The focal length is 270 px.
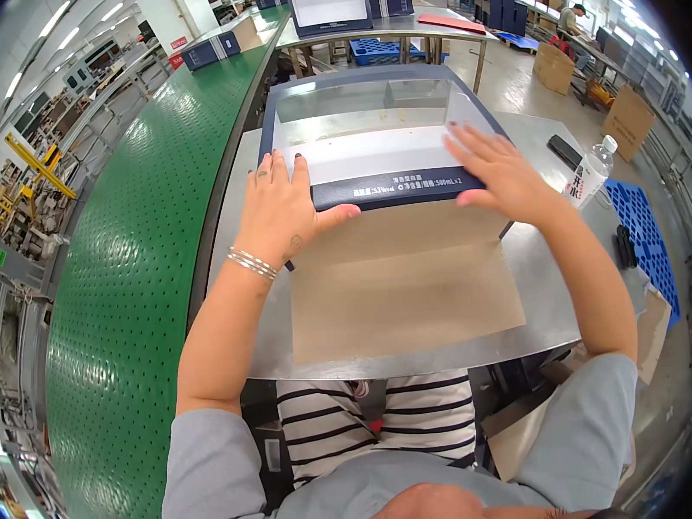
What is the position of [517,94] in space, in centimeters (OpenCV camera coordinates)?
(174.2, -163.6, 183.0)

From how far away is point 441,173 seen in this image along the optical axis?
0.306 meters

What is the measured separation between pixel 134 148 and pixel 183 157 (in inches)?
17.23

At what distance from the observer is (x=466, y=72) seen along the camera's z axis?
2.171 m

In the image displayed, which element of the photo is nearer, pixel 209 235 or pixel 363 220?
pixel 363 220

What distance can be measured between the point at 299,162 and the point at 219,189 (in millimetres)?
333

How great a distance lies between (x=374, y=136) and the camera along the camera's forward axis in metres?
0.575

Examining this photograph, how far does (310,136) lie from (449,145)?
397mm

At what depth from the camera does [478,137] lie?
303 millimetres

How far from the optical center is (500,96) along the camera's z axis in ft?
6.076

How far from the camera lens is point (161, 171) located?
648 mm

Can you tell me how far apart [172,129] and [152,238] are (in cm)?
52.9

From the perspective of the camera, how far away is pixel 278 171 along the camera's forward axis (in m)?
0.315

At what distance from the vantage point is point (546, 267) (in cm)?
39.6

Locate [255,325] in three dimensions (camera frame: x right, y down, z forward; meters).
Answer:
(-0.102, 0.075, 0.280)

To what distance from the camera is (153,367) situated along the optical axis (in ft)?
1.296

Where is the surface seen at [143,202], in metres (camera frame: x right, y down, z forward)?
(-0.591, -0.175, 0.600)

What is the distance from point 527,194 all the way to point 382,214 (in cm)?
23.9

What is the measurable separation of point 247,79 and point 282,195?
93.3 cm
